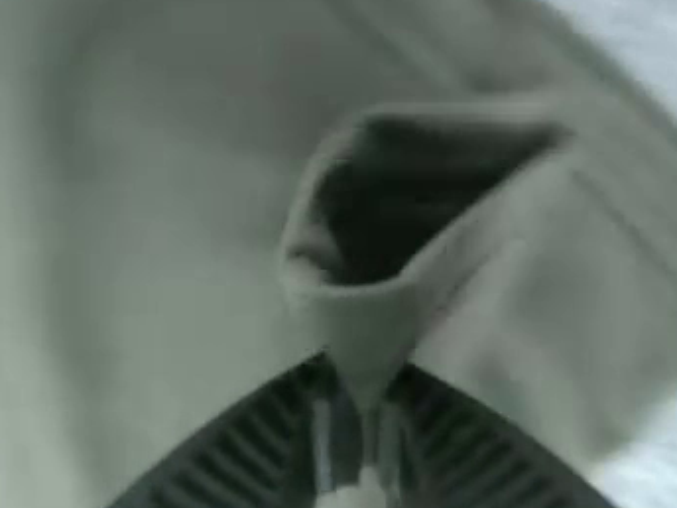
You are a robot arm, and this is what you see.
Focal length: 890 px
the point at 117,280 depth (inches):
6
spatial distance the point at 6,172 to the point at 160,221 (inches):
1
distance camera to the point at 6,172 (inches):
6
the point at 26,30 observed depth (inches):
6
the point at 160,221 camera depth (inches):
6
